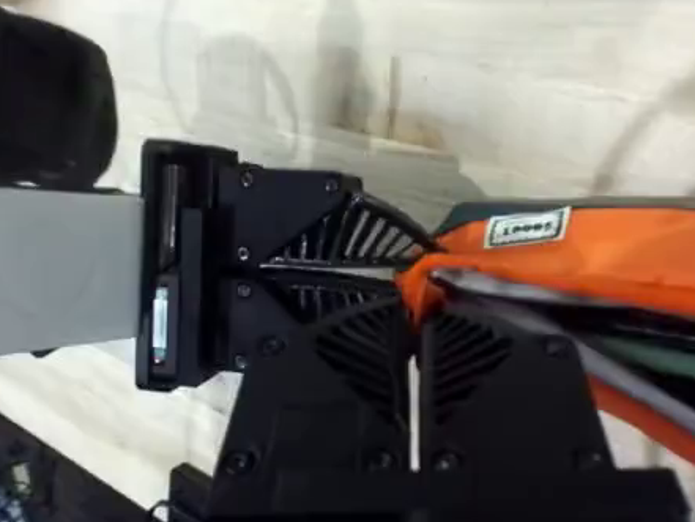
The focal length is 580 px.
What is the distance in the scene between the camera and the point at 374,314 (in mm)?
168

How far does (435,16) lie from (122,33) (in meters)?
0.26

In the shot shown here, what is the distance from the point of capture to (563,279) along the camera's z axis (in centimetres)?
21.5

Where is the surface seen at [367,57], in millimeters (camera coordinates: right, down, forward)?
(12, -117, 331)

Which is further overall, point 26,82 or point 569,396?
point 26,82

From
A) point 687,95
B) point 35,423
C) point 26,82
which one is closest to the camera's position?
point 26,82

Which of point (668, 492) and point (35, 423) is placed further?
point (35, 423)

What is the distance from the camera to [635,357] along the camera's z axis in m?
0.24

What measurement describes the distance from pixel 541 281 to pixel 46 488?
325.5 cm

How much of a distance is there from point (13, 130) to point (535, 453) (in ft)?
0.60

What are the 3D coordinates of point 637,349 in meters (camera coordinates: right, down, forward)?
(0.125, 0.038, 0.237)

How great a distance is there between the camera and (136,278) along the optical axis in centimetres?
23.2

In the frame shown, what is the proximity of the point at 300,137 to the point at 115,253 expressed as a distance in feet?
0.56

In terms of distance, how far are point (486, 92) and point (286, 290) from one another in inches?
5.91

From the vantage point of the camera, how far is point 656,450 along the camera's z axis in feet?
0.91

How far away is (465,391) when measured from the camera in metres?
0.13

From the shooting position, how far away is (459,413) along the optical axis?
0.400 feet

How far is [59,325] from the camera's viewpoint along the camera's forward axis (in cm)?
21.2

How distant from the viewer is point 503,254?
23.6 centimetres

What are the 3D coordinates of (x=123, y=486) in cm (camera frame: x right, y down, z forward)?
(-20.0, 20.4, 54.7)

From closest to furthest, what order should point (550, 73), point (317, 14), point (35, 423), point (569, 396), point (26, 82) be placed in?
1. point (569, 396)
2. point (26, 82)
3. point (550, 73)
4. point (317, 14)
5. point (35, 423)

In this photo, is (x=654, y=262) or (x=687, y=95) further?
(x=687, y=95)

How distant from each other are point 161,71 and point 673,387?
38.3cm
